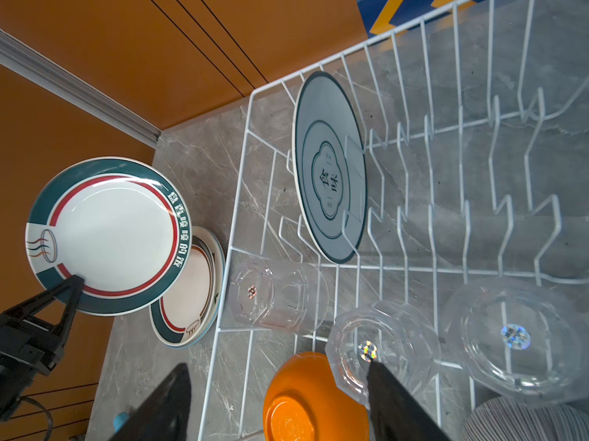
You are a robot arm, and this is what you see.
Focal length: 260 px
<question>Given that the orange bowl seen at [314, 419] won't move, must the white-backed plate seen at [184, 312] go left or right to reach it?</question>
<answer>right</answer>
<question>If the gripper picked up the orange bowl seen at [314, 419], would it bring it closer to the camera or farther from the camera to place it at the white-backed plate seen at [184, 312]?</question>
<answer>farther</answer>
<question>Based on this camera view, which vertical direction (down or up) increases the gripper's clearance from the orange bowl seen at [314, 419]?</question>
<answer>up</answer>
